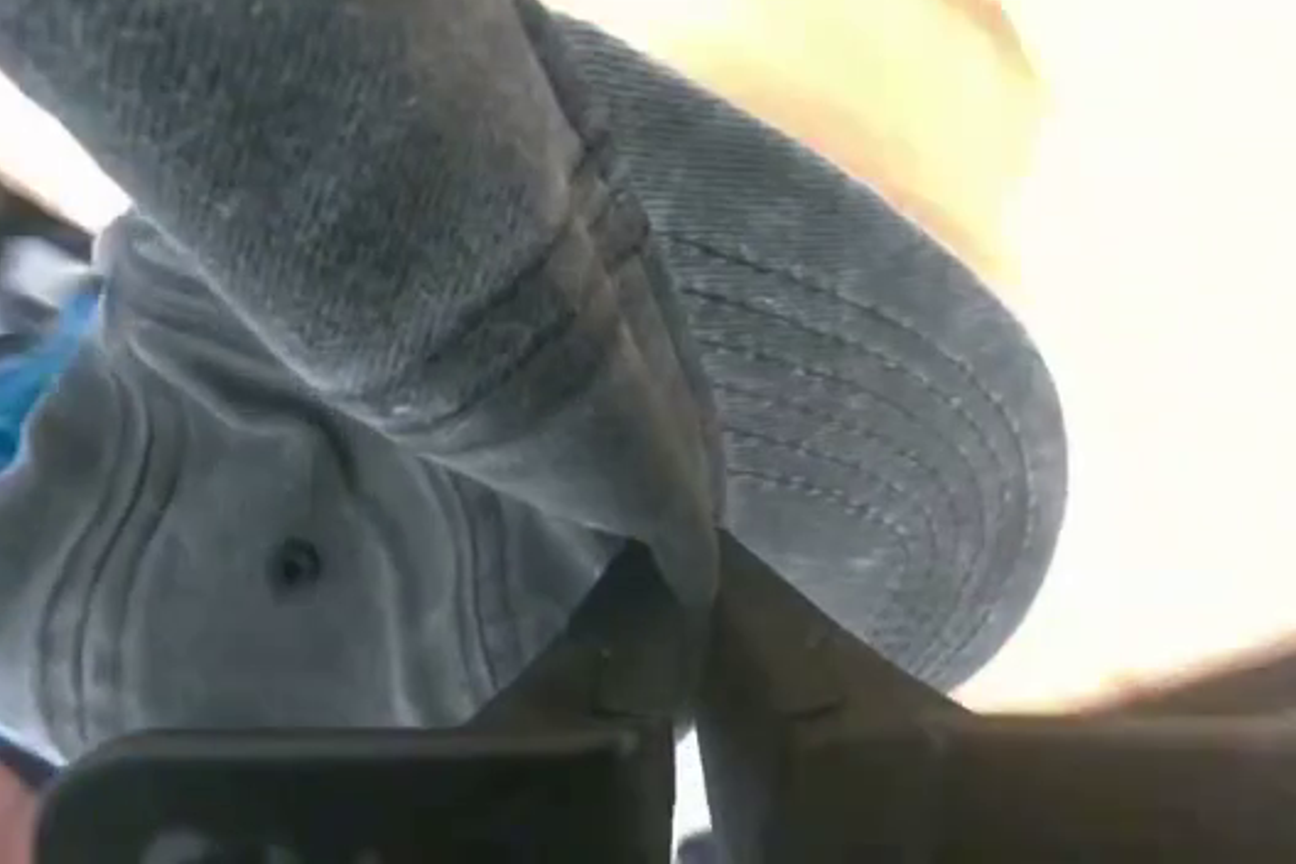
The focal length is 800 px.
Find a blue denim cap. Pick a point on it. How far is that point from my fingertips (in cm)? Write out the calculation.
Where the fingertips would meet: at (680, 562), depth ≈ 10.9 cm
Blue denim cap: at (519, 322), depth ≈ 8.5 cm
Forward = object depth − fingertip depth = 8.5 − 10.9 = -2.4 cm
Right of the fingertips ≈ -2.0 cm
Down from the fingertips ≈ -3.0 cm
Total distance = √(forward² + right² + down²) = √((-2.4)² + (-2.0)² + (-3.0)²) = 4.3 cm
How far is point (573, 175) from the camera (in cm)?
8.7
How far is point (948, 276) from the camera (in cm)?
12.2
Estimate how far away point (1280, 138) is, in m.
0.131
